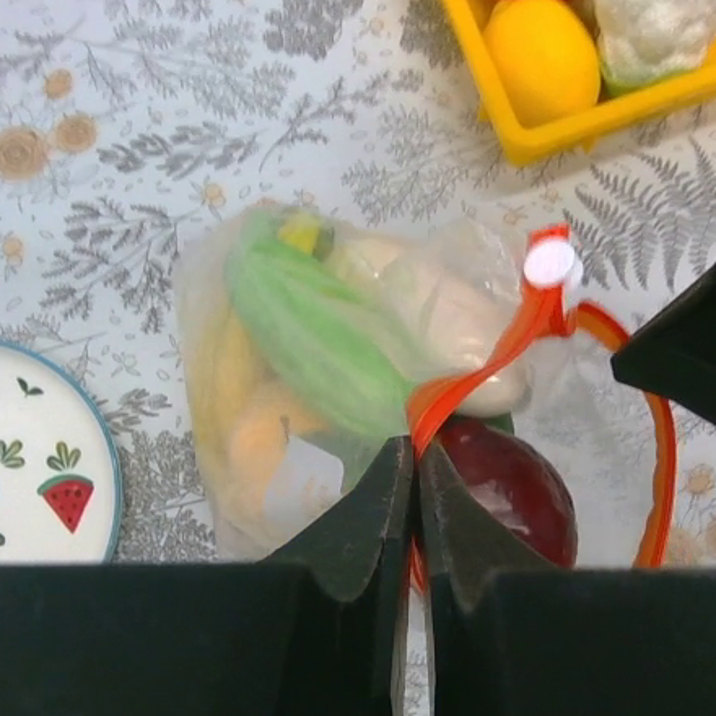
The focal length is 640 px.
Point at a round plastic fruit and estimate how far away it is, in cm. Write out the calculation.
Location: (541, 46)
Endpoints: (498, 74), (589, 35)
Size in pixels = √((589 − 498)² + (74 − 35)²) = 99 px
True size ≈ 5.9 cm
Distance = focal length × true size ÷ size in pixels = 640 × 5.9 ÷ 99 = 38.1 cm
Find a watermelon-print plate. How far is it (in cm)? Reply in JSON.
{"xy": [17, 471], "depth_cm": 39.8}
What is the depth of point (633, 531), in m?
0.404
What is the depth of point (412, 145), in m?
0.433
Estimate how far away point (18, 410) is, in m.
0.402
